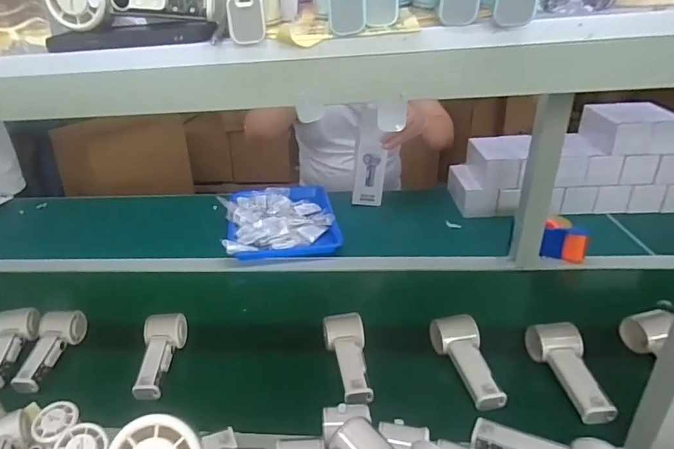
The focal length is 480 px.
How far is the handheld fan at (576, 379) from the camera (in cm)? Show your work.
Edge pixels: (545, 323), (593, 424)
True size: about 15.9 cm
Apparent size = sqrt((593 - 545)^2 + (424 - 323)^2) = 112 px
Depth = focal length * true size / apparent size = 480 * 15.9 / 112 = 68.1 cm
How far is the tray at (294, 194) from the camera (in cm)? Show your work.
Edge pixels: (221, 240), (342, 233)
True size: about 29.8 cm
Apparent size = sqrt((342 - 221)^2 + (240 - 233)^2) = 121 px
Depth = focal length * true size / apparent size = 480 * 29.8 / 121 = 118.2 cm
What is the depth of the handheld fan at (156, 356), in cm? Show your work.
Edge pixels: (169, 313), (152, 400)
True size: about 14.2 cm
Apparent size = sqrt((169 - 152)^2 + (400 - 313)^2) = 89 px
Depth = focal length * true size / apparent size = 480 * 14.2 / 89 = 76.6 cm
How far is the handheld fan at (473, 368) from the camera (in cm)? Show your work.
Edge pixels: (447, 316), (486, 410)
True size: about 15.1 cm
Apparent size = sqrt((486 - 447)^2 + (410 - 316)^2) = 102 px
Depth = focal length * true size / apparent size = 480 * 15.1 / 102 = 71.1 cm
